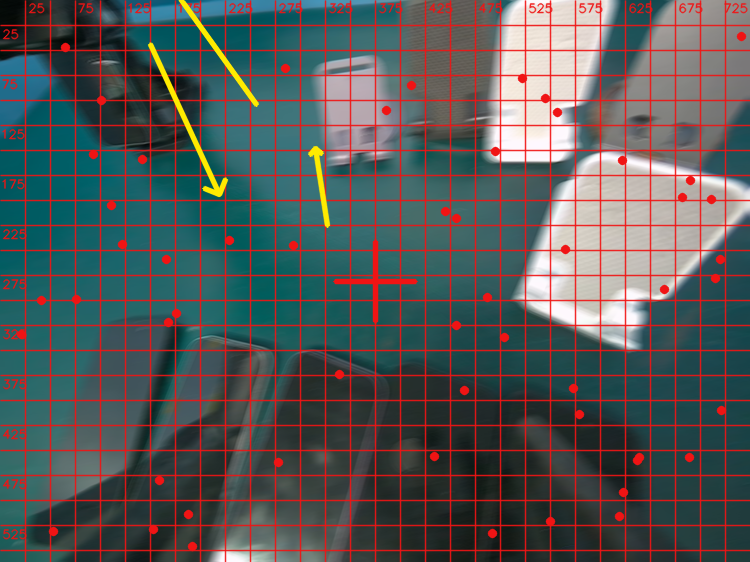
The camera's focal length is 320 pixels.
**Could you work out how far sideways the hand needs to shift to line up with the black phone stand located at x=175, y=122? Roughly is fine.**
226 millimeters left.

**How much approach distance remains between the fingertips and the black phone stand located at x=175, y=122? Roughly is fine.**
348 millimeters.

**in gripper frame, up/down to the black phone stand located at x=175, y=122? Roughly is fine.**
53 millimeters up.

